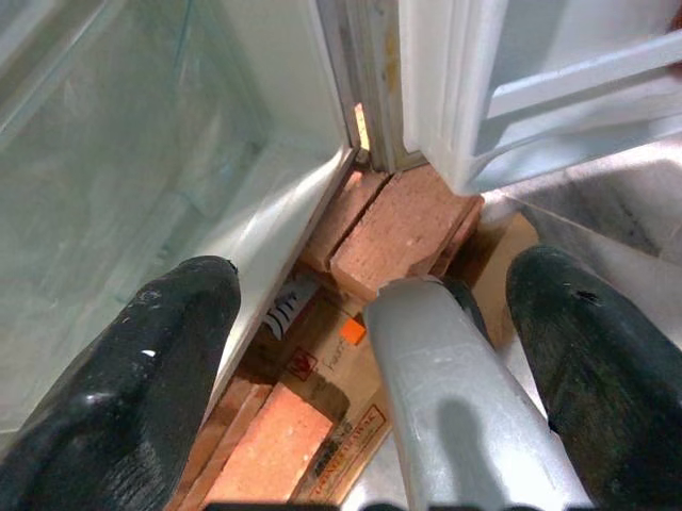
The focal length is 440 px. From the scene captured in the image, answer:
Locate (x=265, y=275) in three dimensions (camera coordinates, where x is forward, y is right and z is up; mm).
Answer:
(431, -81, -19)

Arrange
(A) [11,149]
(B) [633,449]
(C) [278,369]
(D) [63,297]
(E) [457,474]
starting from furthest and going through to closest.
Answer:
1. (C) [278,369]
2. (D) [63,297]
3. (A) [11,149]
4. (E) [457,474]
5. (B) [633,449]

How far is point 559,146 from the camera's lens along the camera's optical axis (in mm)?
369

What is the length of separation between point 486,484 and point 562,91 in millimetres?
255

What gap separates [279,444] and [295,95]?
418 millimetres

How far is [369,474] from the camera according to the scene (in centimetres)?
59.1

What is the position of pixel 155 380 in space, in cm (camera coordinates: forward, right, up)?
(6.1, -2.7, -1.8)

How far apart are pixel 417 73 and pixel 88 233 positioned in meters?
0.286

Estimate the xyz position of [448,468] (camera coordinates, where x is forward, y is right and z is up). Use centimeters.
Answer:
(17.9, 4.2, -8.9)

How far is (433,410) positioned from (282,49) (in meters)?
0.308

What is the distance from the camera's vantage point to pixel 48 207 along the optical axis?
0.972 ft

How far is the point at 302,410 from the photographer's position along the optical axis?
1.829 ft

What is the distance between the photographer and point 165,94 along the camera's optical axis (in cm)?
34.3

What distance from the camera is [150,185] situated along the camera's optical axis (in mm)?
373

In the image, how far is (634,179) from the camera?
68.9cm

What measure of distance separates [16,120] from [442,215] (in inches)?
15.21

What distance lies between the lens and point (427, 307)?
25.7cm

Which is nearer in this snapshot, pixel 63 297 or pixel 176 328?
pixel 176 328

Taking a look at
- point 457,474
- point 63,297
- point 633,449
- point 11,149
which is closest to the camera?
point 633,449

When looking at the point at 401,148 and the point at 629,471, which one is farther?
the point at 401,148

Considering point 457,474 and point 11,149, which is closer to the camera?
point 457,474

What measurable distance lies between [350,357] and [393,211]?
0.247 meters

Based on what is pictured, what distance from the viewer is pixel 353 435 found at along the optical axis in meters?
0.569
